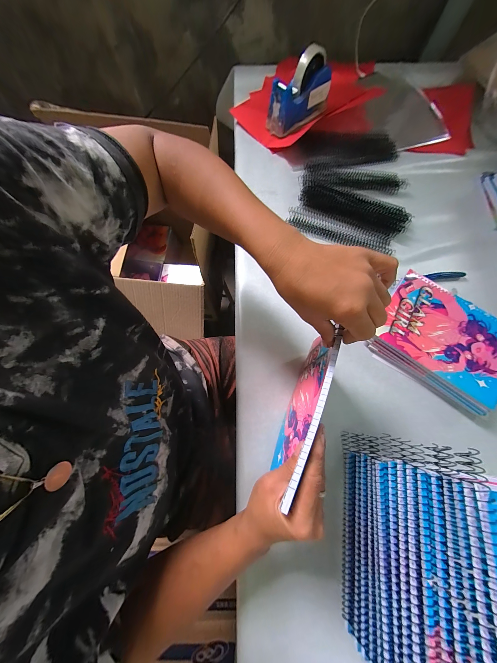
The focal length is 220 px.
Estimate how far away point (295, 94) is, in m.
0.468
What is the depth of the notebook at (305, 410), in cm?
28.3
